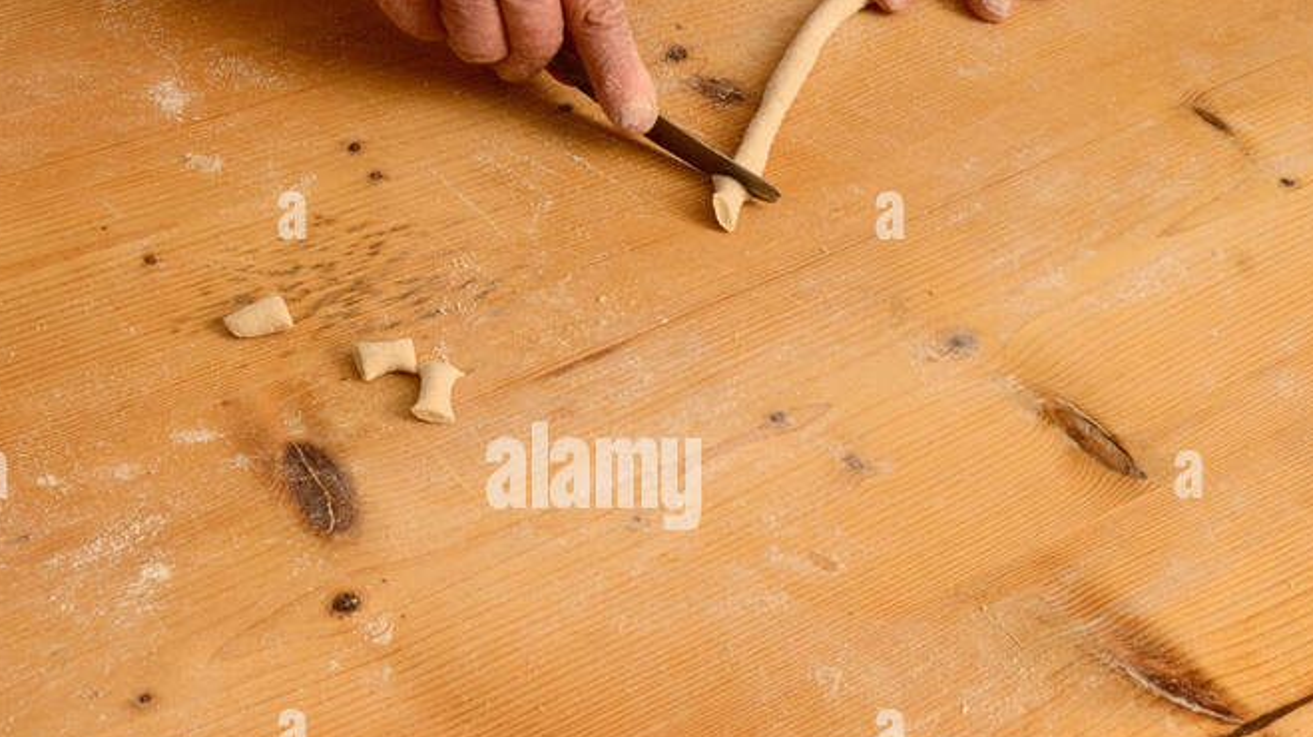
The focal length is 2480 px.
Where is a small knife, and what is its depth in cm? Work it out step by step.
Location: (670, 132)
Endpoints: (550, 60), (774, 200)
Apparent size = √((774 − 550)² + (200 − 60)²) = 264 px
Real size ≈ 10.5 cm
Distance from the camera = focal length × real size ÷ apparent size = 2480 × 10.5 ÷ 264 = 98.6 cm
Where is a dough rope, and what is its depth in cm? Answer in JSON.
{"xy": [819, 36], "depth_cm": 103.2}
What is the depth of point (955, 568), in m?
0.869
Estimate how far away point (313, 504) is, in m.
0.872
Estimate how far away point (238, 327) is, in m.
0.913
